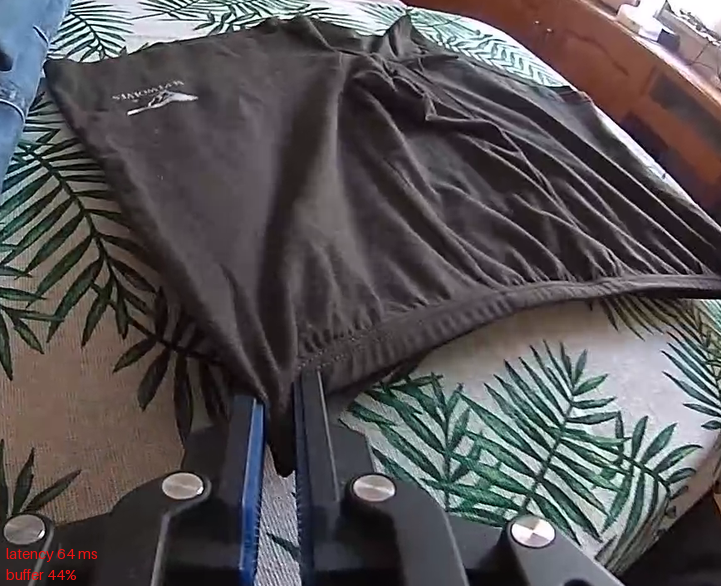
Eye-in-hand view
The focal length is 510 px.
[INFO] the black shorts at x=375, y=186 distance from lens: 227 mm.
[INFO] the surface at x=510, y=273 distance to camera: 216 mm.
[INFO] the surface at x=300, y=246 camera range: 181 mm.
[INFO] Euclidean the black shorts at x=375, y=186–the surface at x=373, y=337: 87 mm.
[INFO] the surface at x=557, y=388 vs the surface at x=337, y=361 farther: The surface at x=557, y=388.
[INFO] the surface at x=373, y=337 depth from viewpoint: 165 mm.
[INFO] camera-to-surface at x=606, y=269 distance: 246 mm.
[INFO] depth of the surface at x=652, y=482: 181 mm.
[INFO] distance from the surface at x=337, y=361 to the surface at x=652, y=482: 147 mm.
